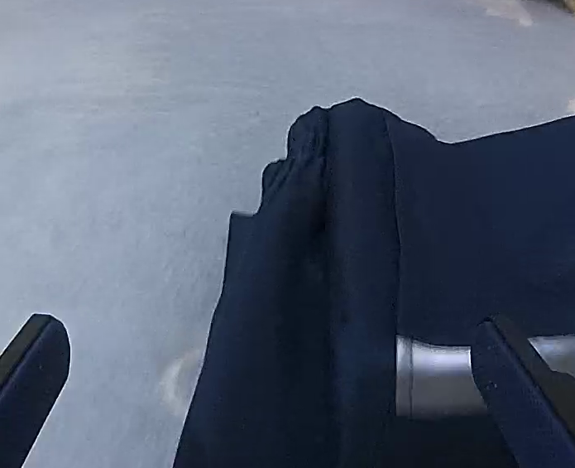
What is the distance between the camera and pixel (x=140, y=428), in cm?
approximately 19.0 centimetres
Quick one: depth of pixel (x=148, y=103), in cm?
approximately 32.8 centimetres
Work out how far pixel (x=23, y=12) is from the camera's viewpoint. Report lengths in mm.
approximately 429 millimetres
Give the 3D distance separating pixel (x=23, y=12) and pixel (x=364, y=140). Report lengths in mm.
approximately 412 millimetres
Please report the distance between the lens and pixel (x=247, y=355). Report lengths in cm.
approximately 16.1 centimetres
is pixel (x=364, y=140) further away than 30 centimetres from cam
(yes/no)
no
